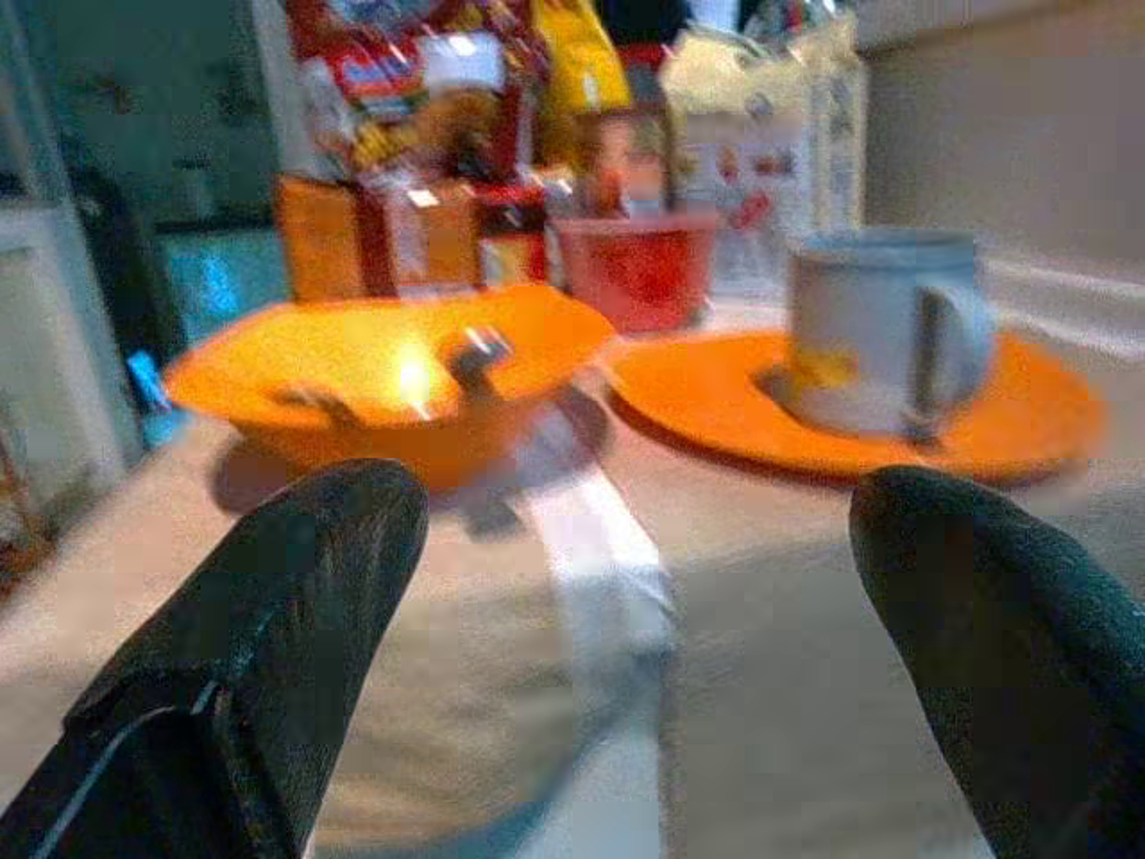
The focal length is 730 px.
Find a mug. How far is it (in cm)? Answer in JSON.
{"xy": [891, 326], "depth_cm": 29.3}
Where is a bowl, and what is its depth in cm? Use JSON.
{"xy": [371, 376], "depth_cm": 36.8}
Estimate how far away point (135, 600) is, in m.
0.24
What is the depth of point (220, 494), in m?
0.30
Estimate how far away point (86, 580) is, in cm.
24.7
